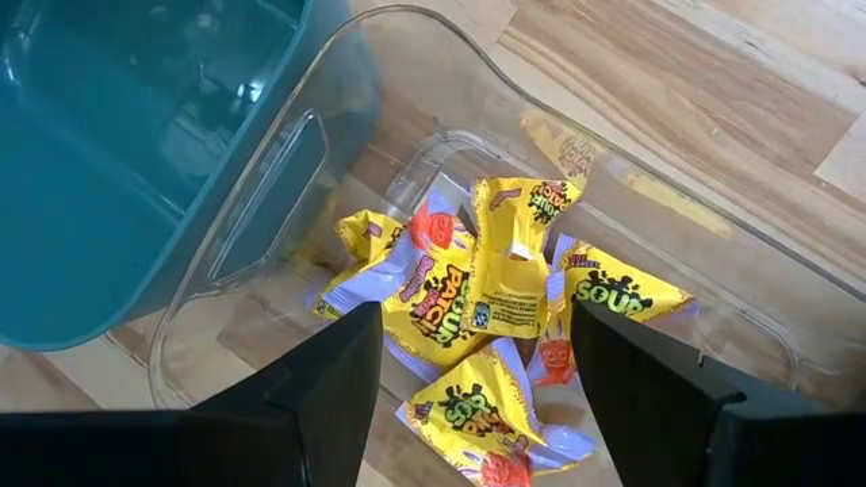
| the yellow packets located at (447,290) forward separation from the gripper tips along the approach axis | 9.4 cm |
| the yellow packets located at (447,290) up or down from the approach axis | down |
